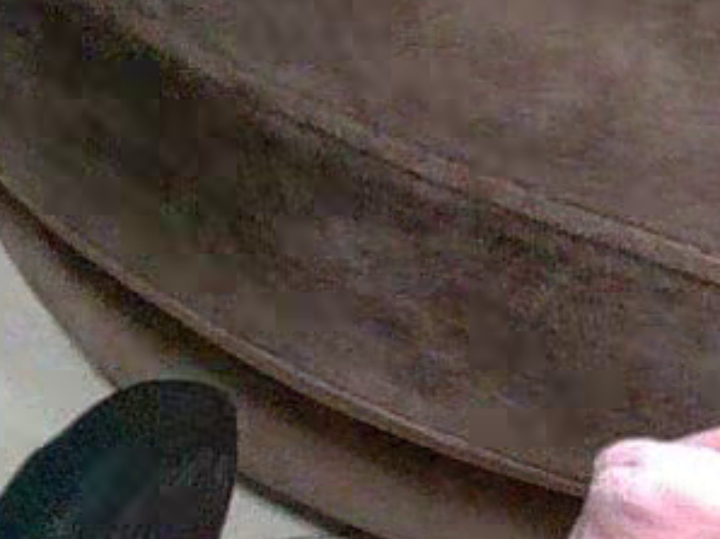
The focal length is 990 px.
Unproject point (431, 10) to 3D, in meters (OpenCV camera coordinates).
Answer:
(0.014, -0.050, 0.195)

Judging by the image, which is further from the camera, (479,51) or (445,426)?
(445,426)

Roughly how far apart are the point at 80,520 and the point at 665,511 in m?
0.117

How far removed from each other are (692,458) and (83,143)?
0.625ft

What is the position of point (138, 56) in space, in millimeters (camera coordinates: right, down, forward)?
(-50, -48, 239)

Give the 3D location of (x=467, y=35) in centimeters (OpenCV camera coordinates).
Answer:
(2.1, -4.5, 19.4)

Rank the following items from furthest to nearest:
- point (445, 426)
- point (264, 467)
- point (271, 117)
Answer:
point (264, 467) > point (445, 426) > point (271, 117)

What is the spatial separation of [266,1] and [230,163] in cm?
5.0

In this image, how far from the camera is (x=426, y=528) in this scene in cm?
40.8

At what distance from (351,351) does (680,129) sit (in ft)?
0.431

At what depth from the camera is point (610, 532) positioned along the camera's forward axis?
17.0cm

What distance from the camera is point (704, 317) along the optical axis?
20.5 cm

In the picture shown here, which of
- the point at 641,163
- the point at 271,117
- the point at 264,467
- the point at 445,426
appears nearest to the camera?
the point at 641,163

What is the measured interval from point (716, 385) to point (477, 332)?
0.200 feet

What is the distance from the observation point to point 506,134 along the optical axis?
19.9cm

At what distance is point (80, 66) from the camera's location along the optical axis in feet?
0.845

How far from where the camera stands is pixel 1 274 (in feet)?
1.862

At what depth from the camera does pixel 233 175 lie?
253 millimetres

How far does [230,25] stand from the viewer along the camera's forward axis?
0.219 meters

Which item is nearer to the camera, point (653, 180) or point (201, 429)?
point (201, 429)

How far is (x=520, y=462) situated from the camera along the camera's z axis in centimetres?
28.7

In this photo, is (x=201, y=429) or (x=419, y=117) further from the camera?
(x=419, y=117)

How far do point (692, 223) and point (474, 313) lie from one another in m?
0.066
